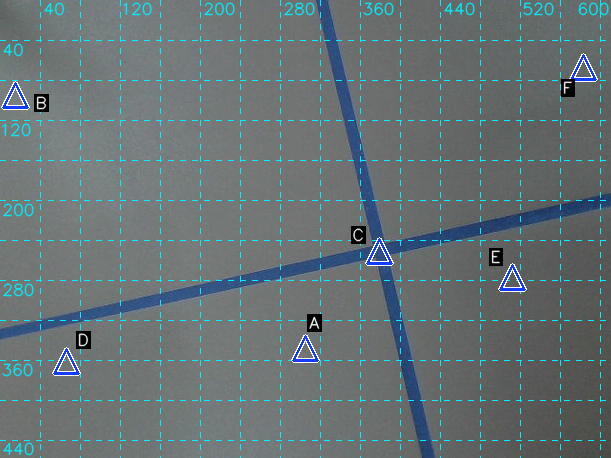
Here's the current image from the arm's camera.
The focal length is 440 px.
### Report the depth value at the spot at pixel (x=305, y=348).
Roughly 0.371 m.

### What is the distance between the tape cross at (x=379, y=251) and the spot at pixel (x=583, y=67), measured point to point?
Roughly 0.210 m.

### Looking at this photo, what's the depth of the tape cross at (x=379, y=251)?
Roughly 0.362 m.

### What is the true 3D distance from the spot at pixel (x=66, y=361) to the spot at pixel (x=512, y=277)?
Roughly 0.398 m.

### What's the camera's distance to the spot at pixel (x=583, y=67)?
Roughly 0.338 m.

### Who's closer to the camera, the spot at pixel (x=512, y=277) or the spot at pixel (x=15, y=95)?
The spot at pixel (x=512, y=277).

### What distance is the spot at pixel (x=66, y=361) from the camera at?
Roughly 0.412 m.

